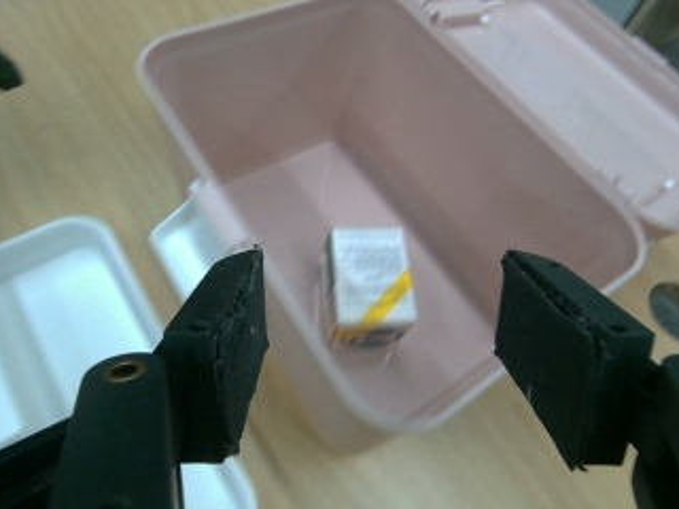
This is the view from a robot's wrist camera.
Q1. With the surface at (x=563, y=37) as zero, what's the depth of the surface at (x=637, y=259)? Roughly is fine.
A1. -0.14 metres.

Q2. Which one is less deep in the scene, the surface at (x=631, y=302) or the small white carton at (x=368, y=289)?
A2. The small white carton at (x=368, y=289).

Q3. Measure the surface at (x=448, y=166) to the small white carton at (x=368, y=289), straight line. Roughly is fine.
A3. 0.10 metres.

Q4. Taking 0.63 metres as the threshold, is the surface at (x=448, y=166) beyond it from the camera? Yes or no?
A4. No.

